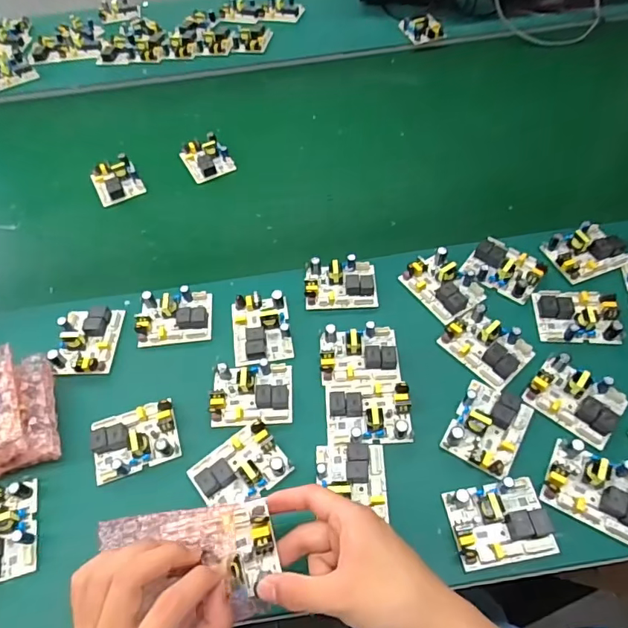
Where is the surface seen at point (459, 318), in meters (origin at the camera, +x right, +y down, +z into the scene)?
(0.156, 0.005, 0.515)

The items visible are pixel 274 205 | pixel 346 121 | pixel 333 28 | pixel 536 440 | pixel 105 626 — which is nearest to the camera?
pixel 105 626

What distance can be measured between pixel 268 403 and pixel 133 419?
0.137m

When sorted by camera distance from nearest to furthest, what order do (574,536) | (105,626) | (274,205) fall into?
1. (105,626)
2. (574,536)
3. (274,205)

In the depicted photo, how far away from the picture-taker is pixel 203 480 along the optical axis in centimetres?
43.1

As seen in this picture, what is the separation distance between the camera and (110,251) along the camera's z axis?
650 millimetres

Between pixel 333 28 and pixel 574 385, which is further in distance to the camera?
pixel 333 28

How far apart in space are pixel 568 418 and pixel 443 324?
5.89 inches

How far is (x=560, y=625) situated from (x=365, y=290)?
32.49 inches

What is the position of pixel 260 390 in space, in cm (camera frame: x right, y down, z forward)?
(-5.3, 7.5, 47.4)

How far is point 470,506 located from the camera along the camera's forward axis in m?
0.422

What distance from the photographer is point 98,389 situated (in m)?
0.510

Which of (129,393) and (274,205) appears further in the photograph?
(274,205)

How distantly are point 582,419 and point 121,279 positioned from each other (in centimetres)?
54.0

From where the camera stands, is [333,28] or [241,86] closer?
[241,86]

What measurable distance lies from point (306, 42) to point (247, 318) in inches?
26.00

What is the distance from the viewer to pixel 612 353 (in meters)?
0.528

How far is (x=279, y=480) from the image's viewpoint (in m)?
0.443

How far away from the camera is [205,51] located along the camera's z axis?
916 millimetres

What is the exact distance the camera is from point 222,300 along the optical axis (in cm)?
56.3

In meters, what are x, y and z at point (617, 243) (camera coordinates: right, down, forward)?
(0.354, -0.082, 0.560)

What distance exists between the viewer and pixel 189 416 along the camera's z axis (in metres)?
0.492

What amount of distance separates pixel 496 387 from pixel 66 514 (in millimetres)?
428
